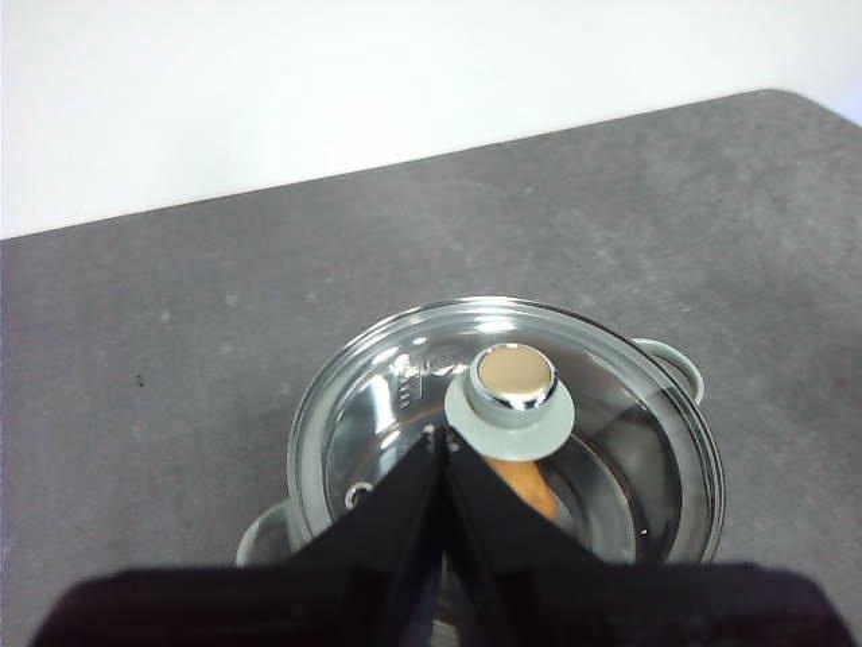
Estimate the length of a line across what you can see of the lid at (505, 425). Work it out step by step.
Actual span ≈ 24.2 cm
Edges: (300, 411), (710, 439)
Span in pixels = √((710 − 300)² + (439 − 411)²) = 411 px
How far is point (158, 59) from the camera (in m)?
0.643
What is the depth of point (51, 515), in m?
0.461
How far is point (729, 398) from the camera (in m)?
0.556
